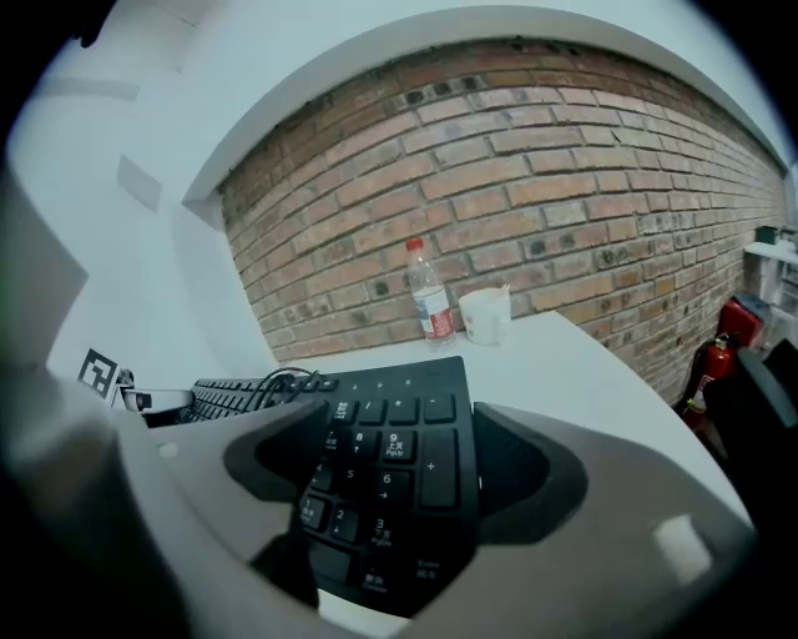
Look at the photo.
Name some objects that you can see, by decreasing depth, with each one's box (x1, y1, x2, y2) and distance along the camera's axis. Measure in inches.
1. plastic bottle: [405, 238, 455, 348]; 13.2 in
2. white cup: [459, 286, 511, 346]; 12.4 in

